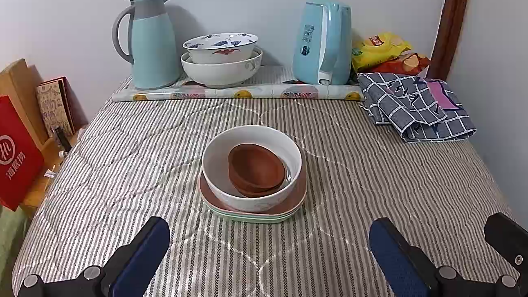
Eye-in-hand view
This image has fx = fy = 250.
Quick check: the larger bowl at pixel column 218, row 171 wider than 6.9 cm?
yep
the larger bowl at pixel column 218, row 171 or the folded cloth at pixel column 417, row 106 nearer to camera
larger bowl
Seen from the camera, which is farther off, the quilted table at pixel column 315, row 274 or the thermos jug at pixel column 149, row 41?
thermos jug
